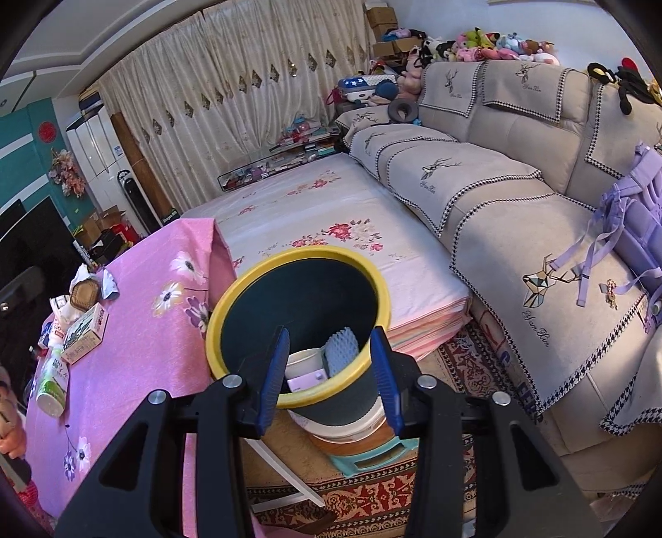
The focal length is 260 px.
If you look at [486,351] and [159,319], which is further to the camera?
[486,351]

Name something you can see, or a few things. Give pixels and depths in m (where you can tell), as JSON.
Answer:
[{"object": "blue foam net", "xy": [341, 350]}, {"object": "flowered sheet", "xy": [315, 224], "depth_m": 1.365}, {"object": "beige sofa", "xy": [517, 166], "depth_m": 0.784}, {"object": "box", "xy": [85, 337]}, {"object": "pink tissue pack", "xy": [304, 380]}, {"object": "stool", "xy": [364, 451], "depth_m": 0.418}]

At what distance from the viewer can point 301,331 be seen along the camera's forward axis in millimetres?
440

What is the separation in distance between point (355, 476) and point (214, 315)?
0.690 metres

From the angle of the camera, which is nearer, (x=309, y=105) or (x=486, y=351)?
(x=486, y=351)

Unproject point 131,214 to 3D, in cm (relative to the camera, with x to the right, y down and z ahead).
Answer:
(-198.0, -56.6, 195.1)

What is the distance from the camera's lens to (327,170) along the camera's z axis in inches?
77.20

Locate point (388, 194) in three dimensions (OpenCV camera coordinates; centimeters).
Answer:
(35.0, -45.0, 142.3)

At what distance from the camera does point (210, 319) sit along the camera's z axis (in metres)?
0.308

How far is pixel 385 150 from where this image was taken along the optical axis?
4.204 feet

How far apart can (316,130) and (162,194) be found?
186.4 centimetres

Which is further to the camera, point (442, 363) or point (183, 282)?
point (442, 363)

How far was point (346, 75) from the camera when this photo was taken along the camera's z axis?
6.821 feet

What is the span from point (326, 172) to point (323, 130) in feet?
2.374

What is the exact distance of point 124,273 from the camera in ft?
1.320

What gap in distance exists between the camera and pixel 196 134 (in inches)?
86.30

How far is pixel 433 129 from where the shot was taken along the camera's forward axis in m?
1.455

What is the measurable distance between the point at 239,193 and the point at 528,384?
2.399m
